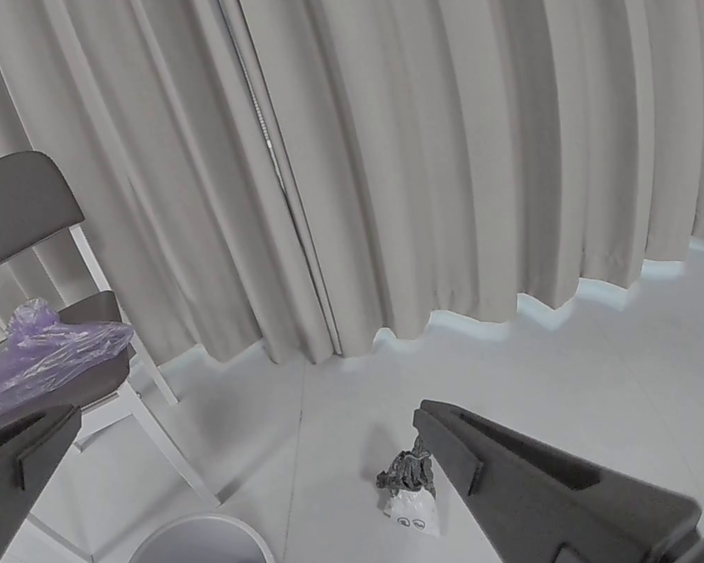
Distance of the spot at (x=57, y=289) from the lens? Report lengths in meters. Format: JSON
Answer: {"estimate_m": 0.882}
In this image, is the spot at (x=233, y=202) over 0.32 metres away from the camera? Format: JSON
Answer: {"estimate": true}
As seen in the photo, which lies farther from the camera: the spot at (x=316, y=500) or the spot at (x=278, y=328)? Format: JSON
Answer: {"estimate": "spot at (x=278, y=328)"}
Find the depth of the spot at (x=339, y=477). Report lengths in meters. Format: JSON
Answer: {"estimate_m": 0.753}
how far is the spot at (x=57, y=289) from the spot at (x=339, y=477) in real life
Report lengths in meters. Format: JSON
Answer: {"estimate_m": 0.967}
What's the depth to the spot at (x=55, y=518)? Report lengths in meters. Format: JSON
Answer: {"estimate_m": 0.646}
